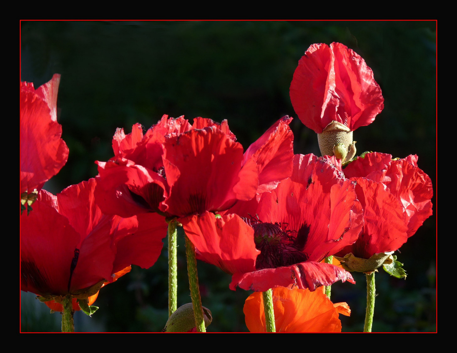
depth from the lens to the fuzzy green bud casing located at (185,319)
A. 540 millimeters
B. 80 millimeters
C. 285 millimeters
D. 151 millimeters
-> A
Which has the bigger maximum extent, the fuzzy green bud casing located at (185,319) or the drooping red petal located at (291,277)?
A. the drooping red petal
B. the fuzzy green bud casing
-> A
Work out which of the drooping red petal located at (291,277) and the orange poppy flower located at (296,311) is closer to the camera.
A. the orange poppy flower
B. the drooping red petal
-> B
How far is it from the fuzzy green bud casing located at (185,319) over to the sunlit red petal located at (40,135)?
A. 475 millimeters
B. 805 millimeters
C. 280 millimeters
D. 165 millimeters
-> D
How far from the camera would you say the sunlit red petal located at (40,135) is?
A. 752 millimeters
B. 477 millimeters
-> B
